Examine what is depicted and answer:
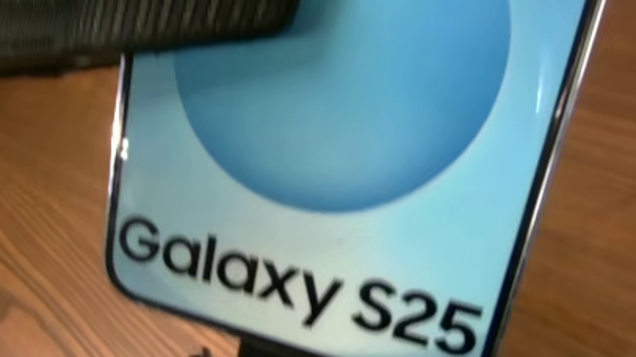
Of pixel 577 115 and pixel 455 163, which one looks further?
pixel 577 115

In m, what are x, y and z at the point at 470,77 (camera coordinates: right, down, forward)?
(0.023, -0.015, 0.081)

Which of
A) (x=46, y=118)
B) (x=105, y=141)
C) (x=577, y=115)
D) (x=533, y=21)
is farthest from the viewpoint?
(x=46, y=118)

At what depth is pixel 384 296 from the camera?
8.7 centimetres

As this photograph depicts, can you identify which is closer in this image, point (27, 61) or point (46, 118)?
point (27, 61)

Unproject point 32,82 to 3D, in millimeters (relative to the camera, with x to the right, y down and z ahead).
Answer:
(-373, -126, 625)

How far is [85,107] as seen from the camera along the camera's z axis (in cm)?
57.3

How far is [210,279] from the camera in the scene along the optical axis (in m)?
0.093

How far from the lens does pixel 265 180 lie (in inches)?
3.47

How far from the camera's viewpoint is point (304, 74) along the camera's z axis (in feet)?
0.282

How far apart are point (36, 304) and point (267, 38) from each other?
20.12 inches

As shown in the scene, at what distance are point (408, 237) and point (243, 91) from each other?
0.121 feet

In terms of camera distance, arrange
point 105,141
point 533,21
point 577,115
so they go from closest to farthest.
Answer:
point 533,21 → point 577,115 → point 105,141

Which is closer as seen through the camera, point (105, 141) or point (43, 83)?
point (105, 141)

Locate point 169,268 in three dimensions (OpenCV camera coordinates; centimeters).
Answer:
(-2.9, 1.7, 9.5)

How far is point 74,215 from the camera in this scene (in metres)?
0.514

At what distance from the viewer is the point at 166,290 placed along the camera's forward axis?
0.096 metres

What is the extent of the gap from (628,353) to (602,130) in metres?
0.154

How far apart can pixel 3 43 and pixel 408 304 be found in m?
0.079

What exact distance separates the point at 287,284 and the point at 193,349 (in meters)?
0.362

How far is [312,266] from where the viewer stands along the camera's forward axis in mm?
88

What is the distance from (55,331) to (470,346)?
0.487 metres

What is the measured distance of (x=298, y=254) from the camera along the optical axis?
3.48 inches
